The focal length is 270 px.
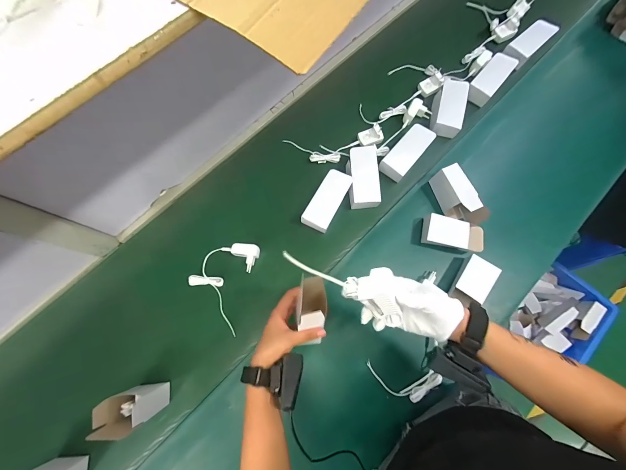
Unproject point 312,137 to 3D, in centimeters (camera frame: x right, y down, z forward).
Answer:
(0.0, -27.6, 77.1)

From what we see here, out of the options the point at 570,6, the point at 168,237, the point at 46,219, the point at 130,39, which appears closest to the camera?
the point at 130,39

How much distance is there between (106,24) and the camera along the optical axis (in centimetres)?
23.8

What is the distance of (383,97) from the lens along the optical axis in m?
1.001

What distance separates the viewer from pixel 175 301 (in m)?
0.677

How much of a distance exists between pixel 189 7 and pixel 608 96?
1.112m

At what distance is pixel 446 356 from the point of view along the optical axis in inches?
14.01

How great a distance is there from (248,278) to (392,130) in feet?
1.726

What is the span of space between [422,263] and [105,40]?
2.071ft

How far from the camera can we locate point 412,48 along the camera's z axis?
85.7cm

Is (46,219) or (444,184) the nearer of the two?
(46,219)

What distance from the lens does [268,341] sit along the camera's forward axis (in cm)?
41.9

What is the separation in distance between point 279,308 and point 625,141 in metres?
1.043

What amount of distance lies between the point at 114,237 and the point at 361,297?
616 mm

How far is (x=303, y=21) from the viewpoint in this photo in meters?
0.243

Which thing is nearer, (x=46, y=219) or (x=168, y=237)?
(x=46, y=219)

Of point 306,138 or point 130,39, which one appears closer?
point 130,39

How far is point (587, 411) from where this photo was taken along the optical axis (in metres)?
0.303

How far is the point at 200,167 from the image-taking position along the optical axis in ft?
2.314

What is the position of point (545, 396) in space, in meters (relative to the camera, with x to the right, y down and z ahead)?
(0.280, 0.194, 0.326)

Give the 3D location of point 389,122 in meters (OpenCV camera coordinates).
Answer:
(0.207, -0.302, 0.730)

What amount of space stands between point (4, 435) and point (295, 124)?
1.269 metres

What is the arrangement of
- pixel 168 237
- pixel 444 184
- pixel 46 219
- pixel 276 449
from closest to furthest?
pixel 276 449
pixel 46 219
pixel 444 184
pixel 168 237
